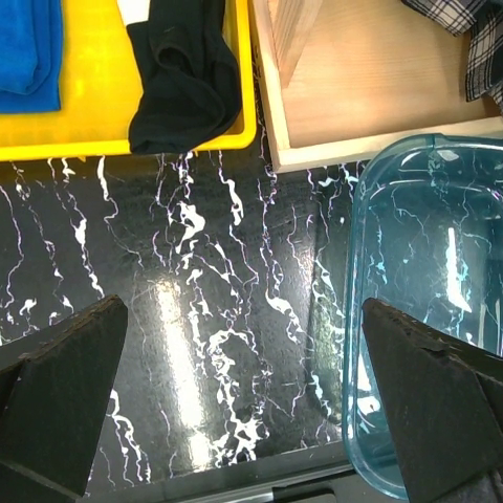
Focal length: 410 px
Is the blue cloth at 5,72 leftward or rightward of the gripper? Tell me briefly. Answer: Looks like left.
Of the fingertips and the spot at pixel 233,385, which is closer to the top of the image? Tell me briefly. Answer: The fingertips are closer to the top edge than the spot at pixel 233,385.
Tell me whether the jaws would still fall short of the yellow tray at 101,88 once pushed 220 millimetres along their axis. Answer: Yes.
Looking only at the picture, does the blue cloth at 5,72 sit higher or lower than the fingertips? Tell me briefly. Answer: In the picture, the blue cloth at 5,72 appears higher than the fingertips.
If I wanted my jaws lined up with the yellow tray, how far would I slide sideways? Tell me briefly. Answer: It's 170 millimetres left.
